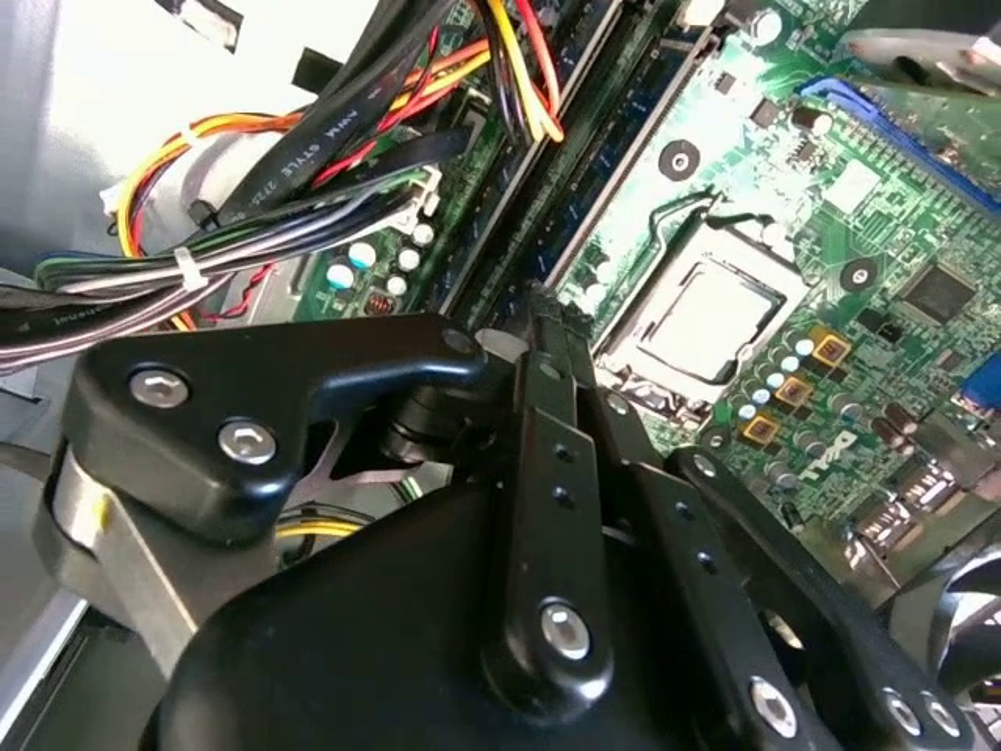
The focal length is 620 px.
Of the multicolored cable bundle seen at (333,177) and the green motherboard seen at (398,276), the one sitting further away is the green motherboard.
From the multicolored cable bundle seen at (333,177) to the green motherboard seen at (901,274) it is 0.181 m.
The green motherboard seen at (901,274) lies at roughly 0.200 m from the camera.
